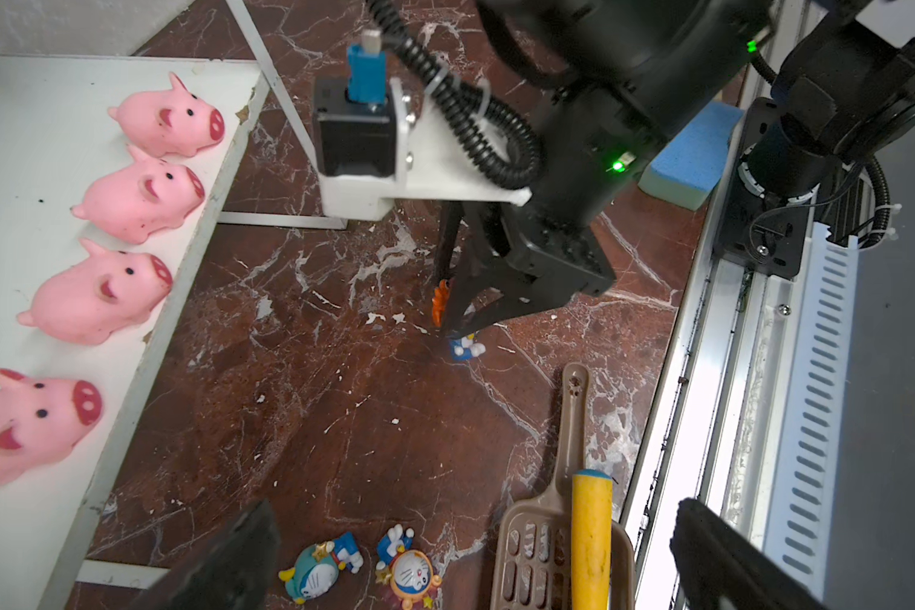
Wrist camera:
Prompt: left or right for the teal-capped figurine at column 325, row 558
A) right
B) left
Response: B

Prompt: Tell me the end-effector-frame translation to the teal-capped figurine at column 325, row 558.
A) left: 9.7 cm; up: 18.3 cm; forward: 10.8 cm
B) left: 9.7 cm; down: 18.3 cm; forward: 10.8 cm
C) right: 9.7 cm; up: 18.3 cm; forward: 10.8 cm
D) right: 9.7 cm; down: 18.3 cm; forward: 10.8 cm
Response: B

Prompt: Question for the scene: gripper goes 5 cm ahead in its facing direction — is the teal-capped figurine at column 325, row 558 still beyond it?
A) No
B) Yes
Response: B

